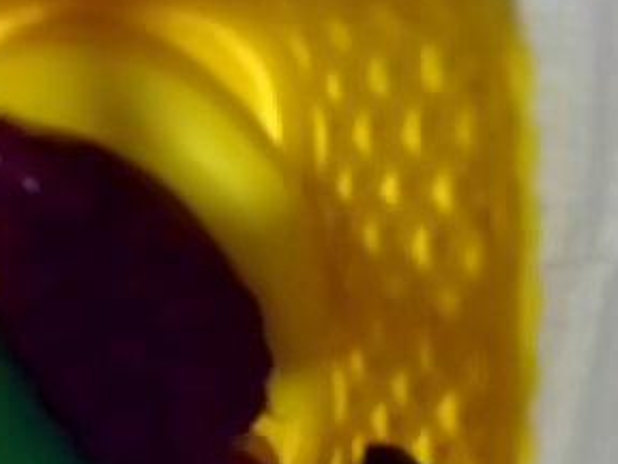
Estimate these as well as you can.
Which is nearer to us in this shot, pixel [589, 162] or pixel [200, 80]? Reply in plain English.

Looks like pixel [200, 80].

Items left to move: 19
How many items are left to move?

19 items

Camera-to-spot located at [104, 104] range? Report lengths in cm. Reply in plain English.

Estimated at 22.0 centimeters.

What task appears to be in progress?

Possibly placing or picking items at a container, though this is unclear

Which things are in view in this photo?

A yellow textured container, a dark purple rounded object, something green and a pale surface

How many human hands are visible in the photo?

None

